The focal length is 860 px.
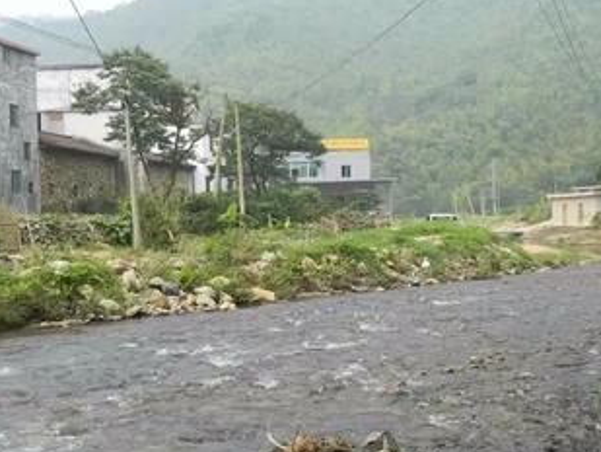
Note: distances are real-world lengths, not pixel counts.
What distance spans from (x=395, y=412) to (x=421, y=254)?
817 inches

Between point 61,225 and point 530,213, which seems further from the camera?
point 530,213

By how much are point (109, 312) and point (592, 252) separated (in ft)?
101

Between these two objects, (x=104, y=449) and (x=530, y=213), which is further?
(x=530, y=213)

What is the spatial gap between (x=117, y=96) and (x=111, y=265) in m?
22.4

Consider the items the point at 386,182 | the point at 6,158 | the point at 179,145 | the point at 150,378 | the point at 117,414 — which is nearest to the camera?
the point at 117,414

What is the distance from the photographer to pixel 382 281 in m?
25.5

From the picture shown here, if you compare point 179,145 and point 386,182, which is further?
point 386,182

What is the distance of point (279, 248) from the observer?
25.8m

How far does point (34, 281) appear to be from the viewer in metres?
17.6

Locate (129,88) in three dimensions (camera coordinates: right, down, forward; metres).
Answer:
(-8.16, -6.54, 41.92)

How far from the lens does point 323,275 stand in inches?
950

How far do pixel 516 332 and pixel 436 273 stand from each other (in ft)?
44.1

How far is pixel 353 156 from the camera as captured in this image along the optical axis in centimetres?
7139

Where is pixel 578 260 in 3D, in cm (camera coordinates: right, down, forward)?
(1191, 146, 3597)

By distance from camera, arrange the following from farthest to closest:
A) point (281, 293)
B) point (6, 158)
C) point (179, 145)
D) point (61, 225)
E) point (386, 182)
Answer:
point (386, 182)
point (179, 145)
point (6, 158)
point (61, 225)
point (281, 293)

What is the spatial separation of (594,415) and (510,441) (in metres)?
1.26

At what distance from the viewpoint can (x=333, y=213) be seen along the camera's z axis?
49.5 m

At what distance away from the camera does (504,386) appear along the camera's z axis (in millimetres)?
9915

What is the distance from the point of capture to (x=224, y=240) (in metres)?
25.3

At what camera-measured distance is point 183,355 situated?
12.9 metres

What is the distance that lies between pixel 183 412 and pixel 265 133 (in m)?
43.8

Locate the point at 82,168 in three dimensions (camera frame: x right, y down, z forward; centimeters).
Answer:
(-1082, -283, 4363)
